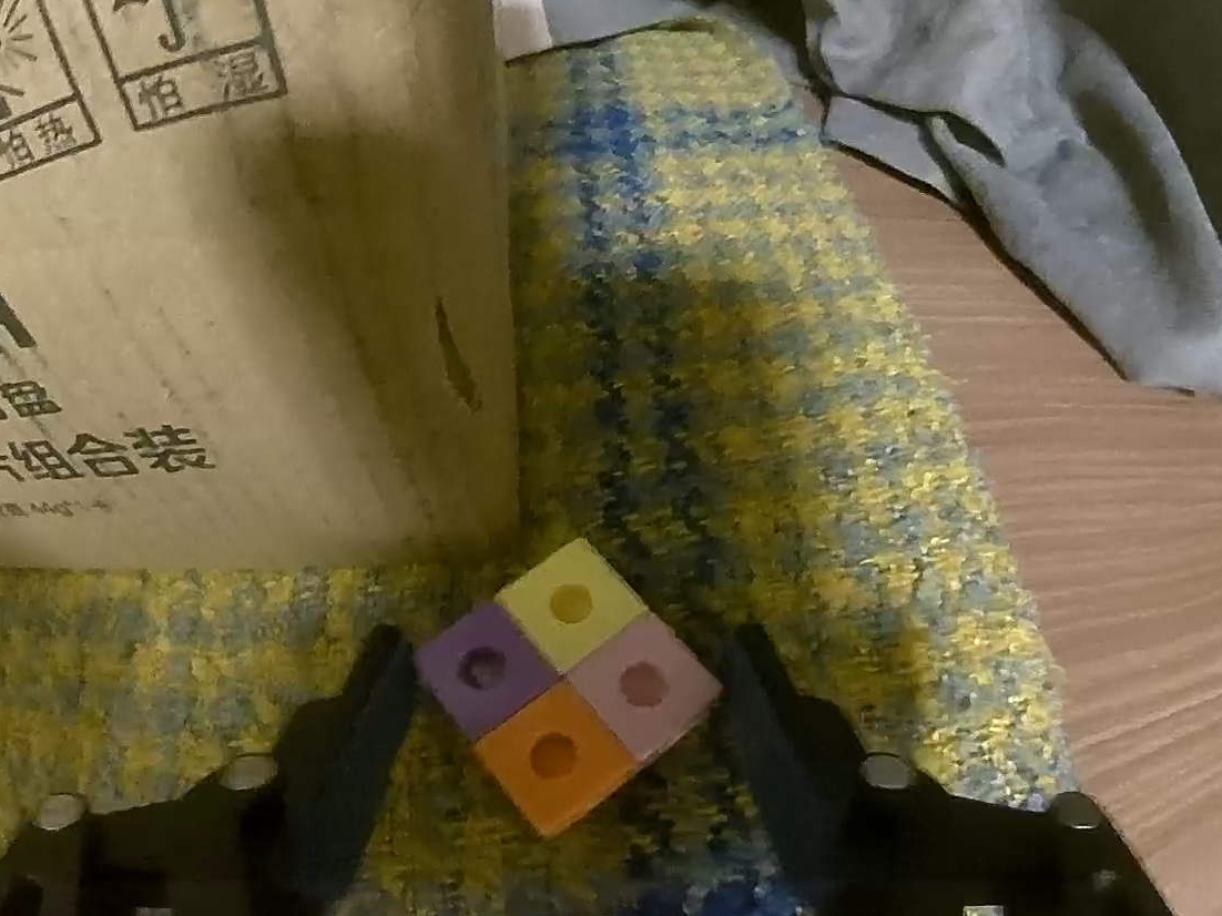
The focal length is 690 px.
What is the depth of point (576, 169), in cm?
23.0
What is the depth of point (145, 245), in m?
0.065
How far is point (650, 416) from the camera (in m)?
0.166
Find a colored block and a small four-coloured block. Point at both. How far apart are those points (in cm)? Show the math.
Colored block: at (552, 755), depth: about 10.7 cm
Small four-coloured block: at (564, 684), depth: about 11.2 cm
Gap in the image plane: about 1.1 cm
Depth gap = 11.2 - 10.7 = 0.5 cm
Distance = sqrt(gap in the image plane^2 + depth gap^2) = sqrt(1.1^2 + 0.5^2) = 1.2 cm
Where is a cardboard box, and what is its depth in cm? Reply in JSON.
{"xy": [90, 194], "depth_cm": 5.7}
